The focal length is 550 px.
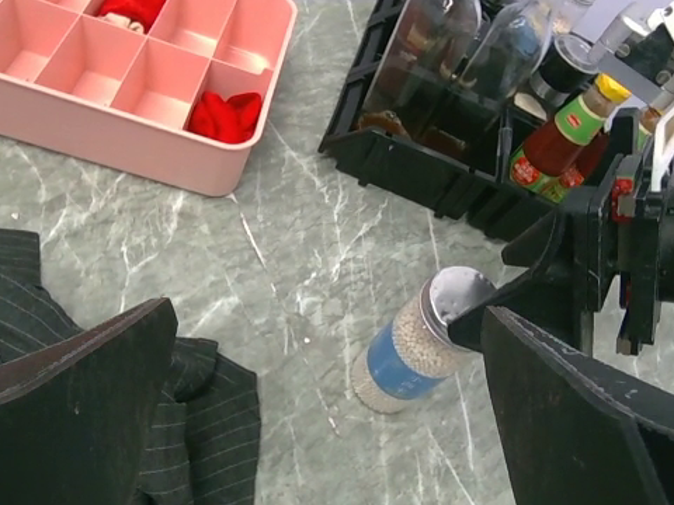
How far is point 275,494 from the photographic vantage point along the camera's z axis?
0.398 meters

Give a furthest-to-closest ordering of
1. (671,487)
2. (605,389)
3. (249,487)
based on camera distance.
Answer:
(249,487), (605,389), (671,487)

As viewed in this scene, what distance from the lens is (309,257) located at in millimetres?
514

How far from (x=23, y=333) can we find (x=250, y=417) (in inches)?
6.73

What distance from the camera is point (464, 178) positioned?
0.538 meters

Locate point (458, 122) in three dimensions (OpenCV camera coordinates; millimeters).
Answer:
(121, -130, 546)

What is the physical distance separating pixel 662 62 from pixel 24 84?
420 mm

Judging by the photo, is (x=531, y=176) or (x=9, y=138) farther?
(x=531, y=176)

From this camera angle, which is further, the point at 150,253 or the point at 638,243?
the point at 150,253

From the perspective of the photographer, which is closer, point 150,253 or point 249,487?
point 249,487

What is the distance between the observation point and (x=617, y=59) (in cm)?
22.6

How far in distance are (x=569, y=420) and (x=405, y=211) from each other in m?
0.501

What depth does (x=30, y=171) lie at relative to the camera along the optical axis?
47.1 cm

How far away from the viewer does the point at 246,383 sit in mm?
430

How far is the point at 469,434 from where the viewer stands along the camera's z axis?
470 mm

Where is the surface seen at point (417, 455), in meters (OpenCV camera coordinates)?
(0.066, 0.165, 0.446)

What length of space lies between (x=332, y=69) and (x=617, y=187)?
49.9cm

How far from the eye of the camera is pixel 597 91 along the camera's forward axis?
0.487 metres

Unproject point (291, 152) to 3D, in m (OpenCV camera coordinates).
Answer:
(-0.048, -0.105, 0.577)

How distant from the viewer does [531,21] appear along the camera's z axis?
1.510 ft

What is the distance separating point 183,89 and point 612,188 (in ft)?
1.439

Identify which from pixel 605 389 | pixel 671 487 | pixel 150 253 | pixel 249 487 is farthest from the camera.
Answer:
pixel 150 253

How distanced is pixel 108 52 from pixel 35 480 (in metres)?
0.517
